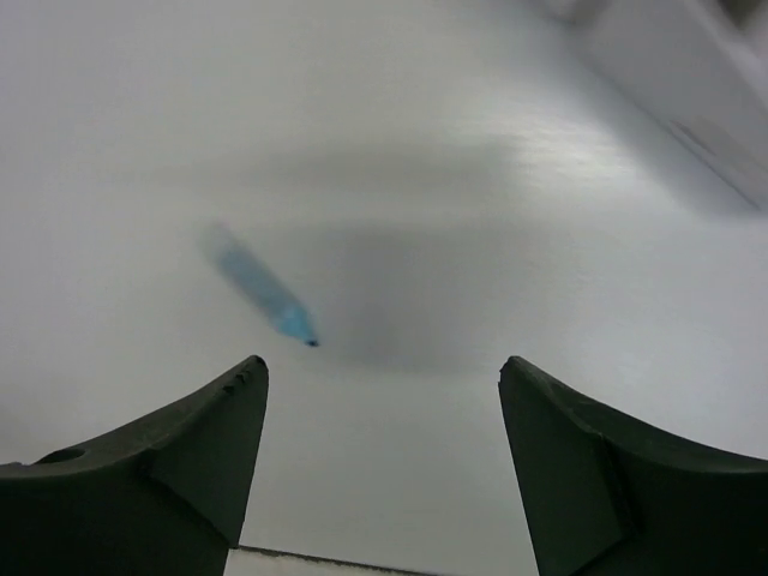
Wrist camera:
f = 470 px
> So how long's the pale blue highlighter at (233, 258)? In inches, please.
4.1
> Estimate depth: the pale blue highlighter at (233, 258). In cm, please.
31.2
